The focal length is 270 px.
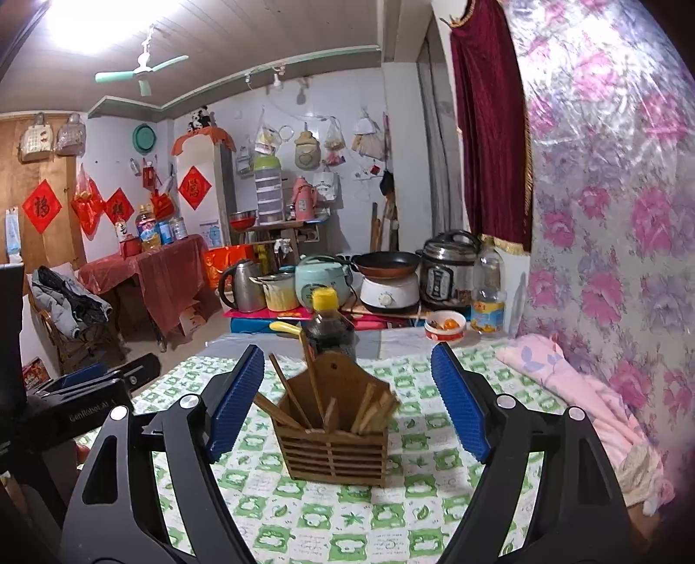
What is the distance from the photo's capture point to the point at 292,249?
6.944 ft

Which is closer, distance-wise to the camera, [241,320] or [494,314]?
[494,314]

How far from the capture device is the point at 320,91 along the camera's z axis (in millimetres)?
2087

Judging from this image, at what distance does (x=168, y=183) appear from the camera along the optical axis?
93.86 inches

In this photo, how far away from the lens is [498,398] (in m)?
0.071

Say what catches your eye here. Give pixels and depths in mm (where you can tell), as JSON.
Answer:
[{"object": "dark sauce bottle", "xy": [330, 325], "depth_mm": 349}, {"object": "green-checked table", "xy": [304, 533]}, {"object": "wooden utensil holder", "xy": [334, 427], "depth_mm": 292}]

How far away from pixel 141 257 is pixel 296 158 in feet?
5.226

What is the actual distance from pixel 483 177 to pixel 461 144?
0.281 meters

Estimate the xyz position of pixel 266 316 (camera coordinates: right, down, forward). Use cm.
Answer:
(-33.7, 15.6, 105.7)

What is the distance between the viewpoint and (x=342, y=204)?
95.11 inches

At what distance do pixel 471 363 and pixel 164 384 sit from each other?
785 millimetres

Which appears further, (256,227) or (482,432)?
(256,227)

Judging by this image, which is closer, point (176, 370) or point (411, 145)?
point (176, 370)

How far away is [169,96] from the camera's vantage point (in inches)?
67.91

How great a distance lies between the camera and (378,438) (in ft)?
0.882

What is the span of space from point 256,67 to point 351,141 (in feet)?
3.744

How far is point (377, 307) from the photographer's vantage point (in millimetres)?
949

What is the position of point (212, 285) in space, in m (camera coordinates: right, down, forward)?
(-1.147, 0.064, 2.055)
